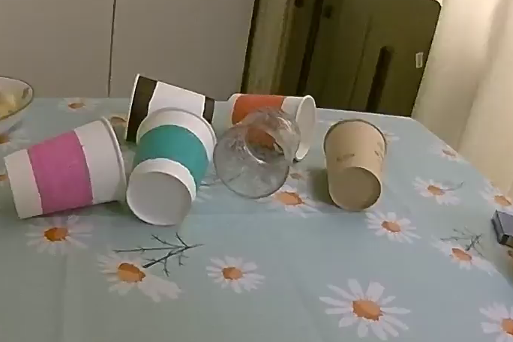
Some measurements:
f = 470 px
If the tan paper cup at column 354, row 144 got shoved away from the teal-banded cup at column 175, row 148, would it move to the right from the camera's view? yes
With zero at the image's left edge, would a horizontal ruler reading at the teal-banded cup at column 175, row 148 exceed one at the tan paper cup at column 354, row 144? no
